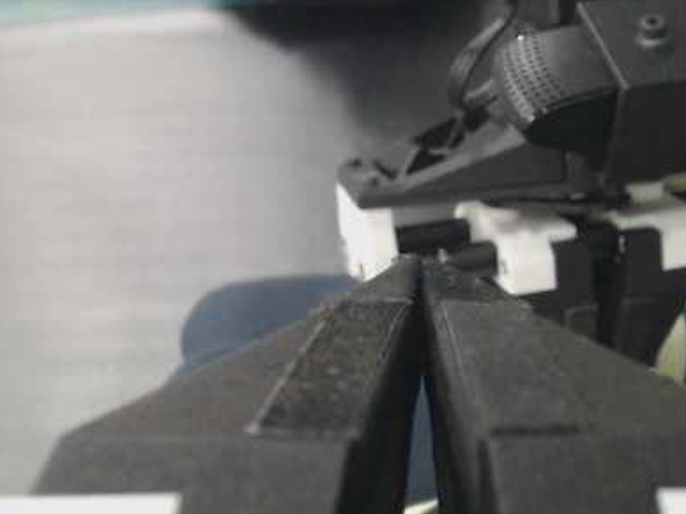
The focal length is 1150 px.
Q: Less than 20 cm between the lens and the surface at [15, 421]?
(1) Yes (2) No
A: (2) No
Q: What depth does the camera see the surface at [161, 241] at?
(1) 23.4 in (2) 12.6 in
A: (1) 23.4 in
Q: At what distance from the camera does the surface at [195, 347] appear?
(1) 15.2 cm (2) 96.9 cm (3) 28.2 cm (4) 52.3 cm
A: (4) 52.3 cm
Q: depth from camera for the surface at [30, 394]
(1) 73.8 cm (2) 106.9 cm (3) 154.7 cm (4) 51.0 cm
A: (4) 51.0 cm
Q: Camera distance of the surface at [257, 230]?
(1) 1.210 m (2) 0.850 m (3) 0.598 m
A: (3) 0.598 m
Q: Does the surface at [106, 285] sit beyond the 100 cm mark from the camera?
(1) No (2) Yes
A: (1) No
